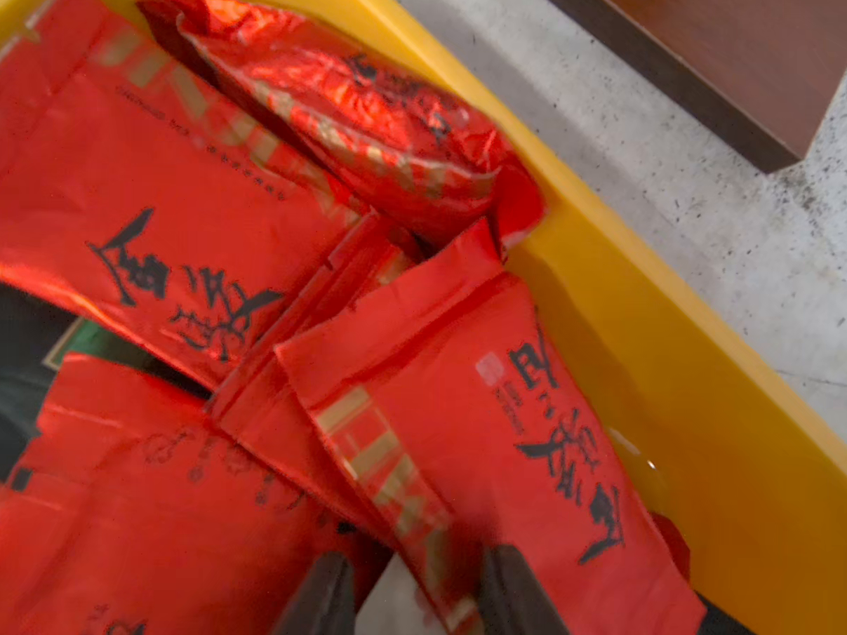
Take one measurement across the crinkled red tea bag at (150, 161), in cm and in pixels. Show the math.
True size ≈ 5.1 cm
Endpoints: (45, 298), (209, 86)
Size in the image = √((209 - 45)² + (298 - 86)²) = 268 px
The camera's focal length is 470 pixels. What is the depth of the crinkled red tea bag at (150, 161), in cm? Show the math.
Distance = focal length × true size / size in the image = 470 × 5.1 / 268 = 8.9 cm
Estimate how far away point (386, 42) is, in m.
0.103
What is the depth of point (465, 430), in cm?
9.6
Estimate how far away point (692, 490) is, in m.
0.160
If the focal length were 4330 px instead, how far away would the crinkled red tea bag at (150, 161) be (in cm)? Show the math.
Distance = focal length × true size / size in the image = 4330 × 5.1 / 268 = 82.4 cm
